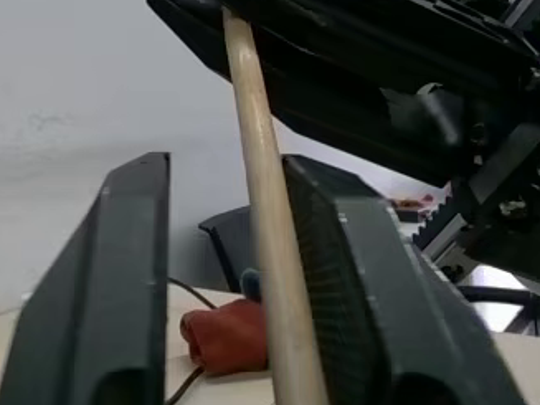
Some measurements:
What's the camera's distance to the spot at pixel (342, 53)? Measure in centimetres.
12.0 centimetres
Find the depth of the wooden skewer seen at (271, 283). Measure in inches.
3.1 inches
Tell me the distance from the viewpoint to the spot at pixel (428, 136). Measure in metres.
0.137 metres
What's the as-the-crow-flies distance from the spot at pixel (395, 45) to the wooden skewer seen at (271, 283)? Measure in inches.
2.4 inches
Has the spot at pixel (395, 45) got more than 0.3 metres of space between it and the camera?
No
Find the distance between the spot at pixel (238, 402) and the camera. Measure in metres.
0.576 metres
